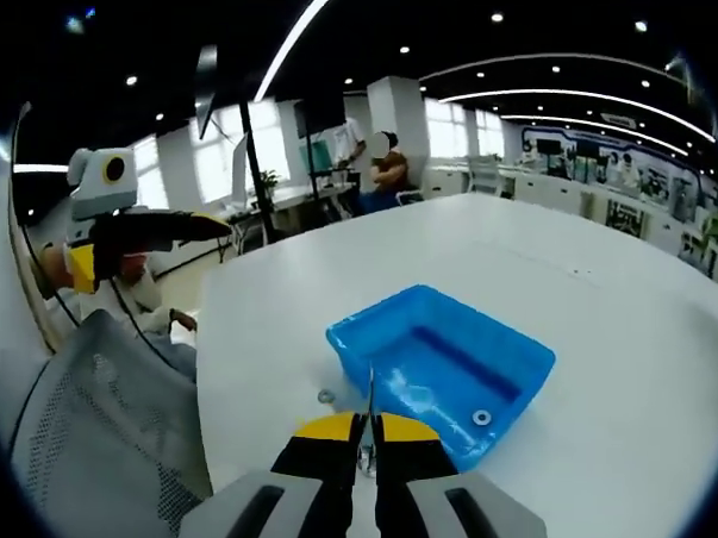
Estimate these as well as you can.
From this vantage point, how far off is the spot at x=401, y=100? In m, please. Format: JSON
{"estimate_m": 3.309}

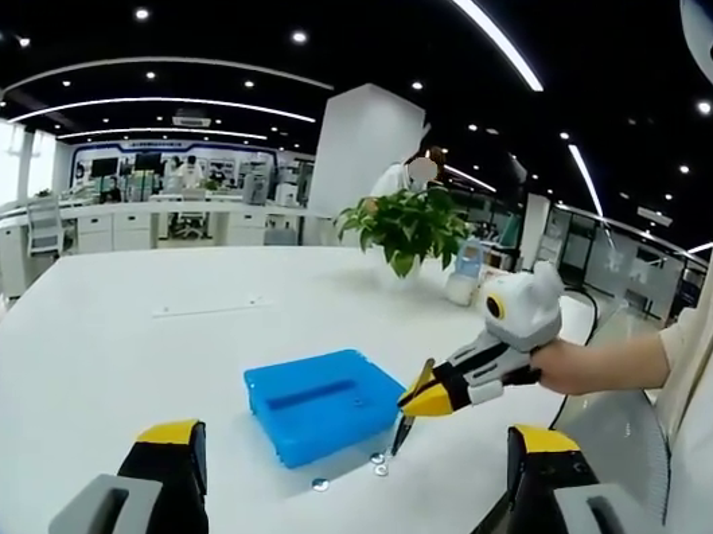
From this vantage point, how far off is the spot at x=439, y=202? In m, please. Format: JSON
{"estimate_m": 0.796}

